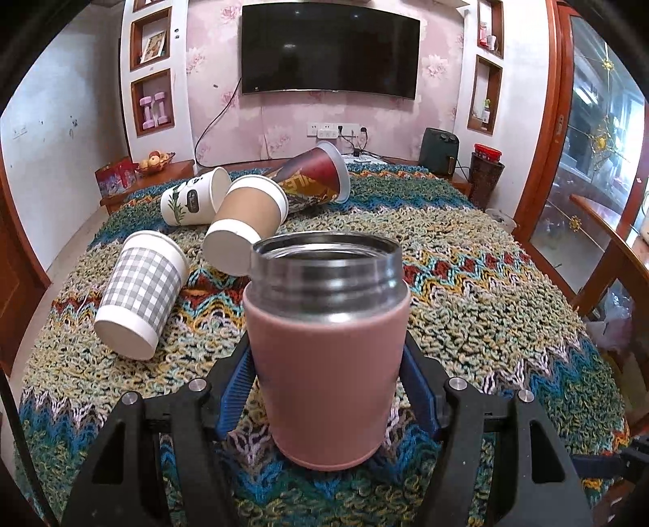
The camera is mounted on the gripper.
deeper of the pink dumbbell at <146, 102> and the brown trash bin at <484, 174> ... the brown trash bin
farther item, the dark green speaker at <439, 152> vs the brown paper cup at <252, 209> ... the dark green speaker
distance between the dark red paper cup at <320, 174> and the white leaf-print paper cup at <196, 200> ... 15 cm
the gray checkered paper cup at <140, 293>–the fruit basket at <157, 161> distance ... 132 cm
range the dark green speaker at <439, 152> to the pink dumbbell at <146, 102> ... 184 cm
